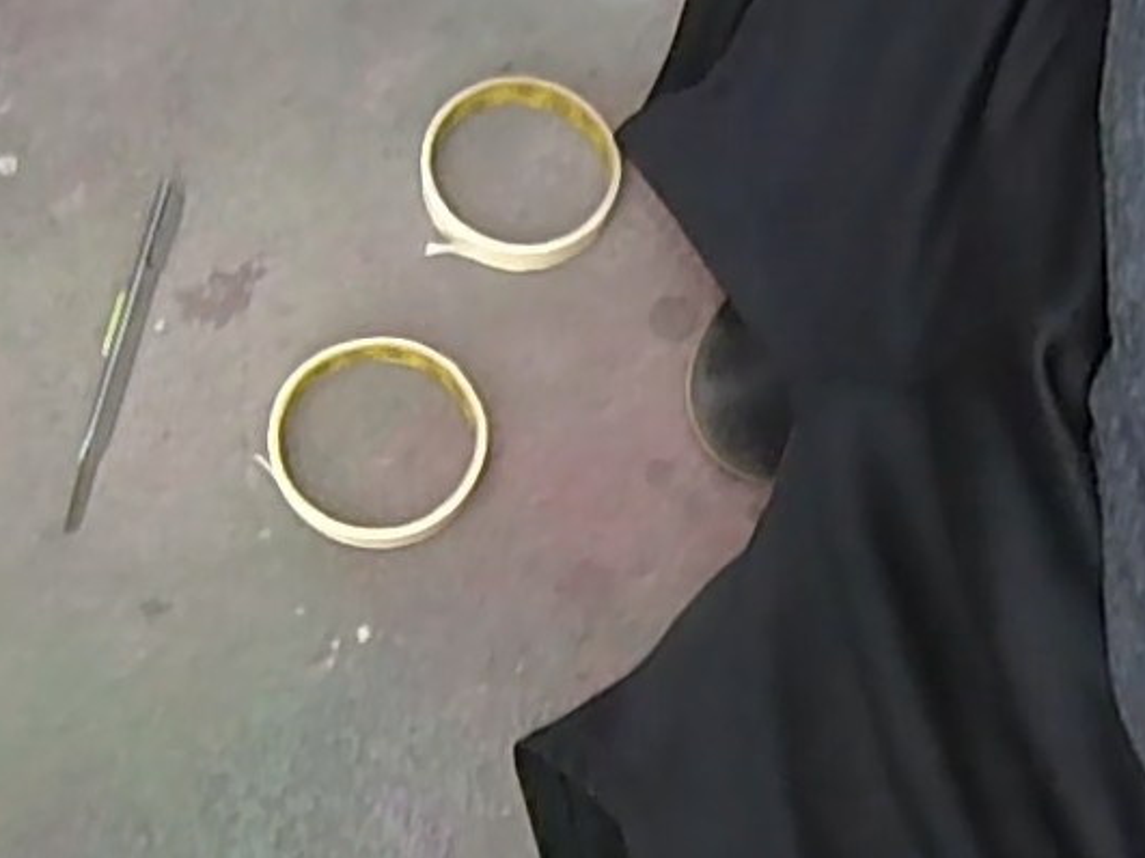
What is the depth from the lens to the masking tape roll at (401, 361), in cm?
50.2
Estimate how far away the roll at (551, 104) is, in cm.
53.8
